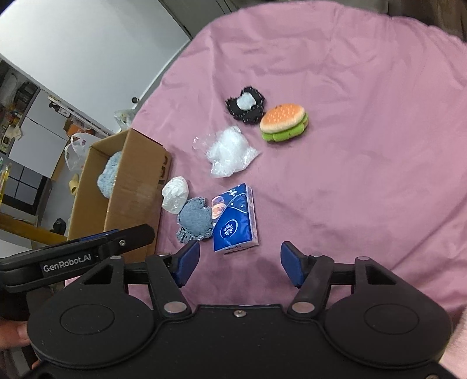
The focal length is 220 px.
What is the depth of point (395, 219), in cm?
17.5
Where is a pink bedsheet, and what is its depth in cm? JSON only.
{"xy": [373, 180], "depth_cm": 20.0}
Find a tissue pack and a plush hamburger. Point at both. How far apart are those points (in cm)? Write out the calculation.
Tissue pack: pixel (234, 223), depth ≈ 23.6 cm
Plush hamburger: pixel (286, 121), depth ≈ 24.1 cm
Difference in the image plane ≈ 13.0 cm
Depth difference = 24.1 − 23.6 = 0.5 cm
Total distance = √(difference in the image plane² + depth difference²) = √(13.0² + 0.5²) = 13.0 cm
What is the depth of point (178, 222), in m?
0.295
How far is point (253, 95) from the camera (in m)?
0.306
